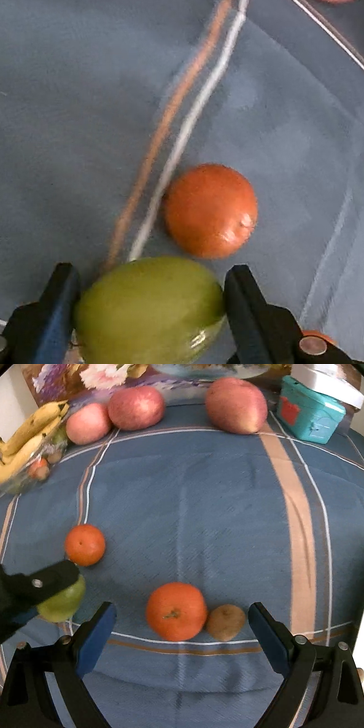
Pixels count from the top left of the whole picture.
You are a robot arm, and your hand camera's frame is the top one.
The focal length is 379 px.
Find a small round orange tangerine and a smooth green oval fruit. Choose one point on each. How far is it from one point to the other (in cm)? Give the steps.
Small round orange tangerine: pixel (210, 211), depth ≈ 13.2 cm
Smooth green oval fruit: pixel (149, 320), depth ≈ 9.9 cm
Gap across the image ≈ 3.5 cm
Depth gap = 13.2 − 9.9 = 3.3 cm
Distance = √(gap across the image² + depth gap²) = √(3.5² + 3.3²) = 4.8 cm
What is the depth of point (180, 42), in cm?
16.3
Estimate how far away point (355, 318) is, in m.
0.19
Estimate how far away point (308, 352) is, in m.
0.07
